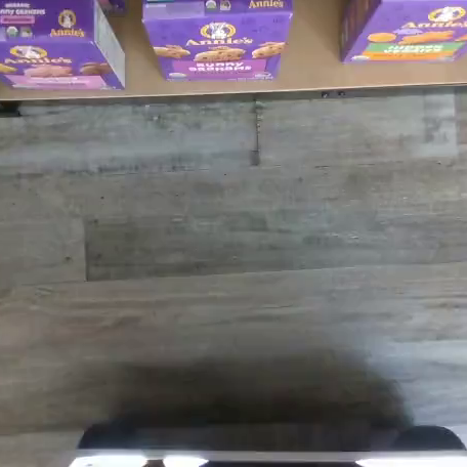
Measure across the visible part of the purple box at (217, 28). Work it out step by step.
Actual span ≈ 13.6 cm
Endpoints: (146, 28), (289, 28)
Apparent span = 289 - 146 = 143 px
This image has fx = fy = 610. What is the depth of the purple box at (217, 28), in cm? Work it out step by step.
Depth = focal length × actual span / apparent span = 610 × 13.6 / 143 = 58.0 cm
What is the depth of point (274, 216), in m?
0.827
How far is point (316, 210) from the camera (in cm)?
82.6
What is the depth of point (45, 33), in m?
0.569
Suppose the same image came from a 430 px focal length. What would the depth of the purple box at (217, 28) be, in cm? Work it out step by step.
Depth = focal length × actual span / apparent span = 430 × 13.6 / 143 = 40.9 cm
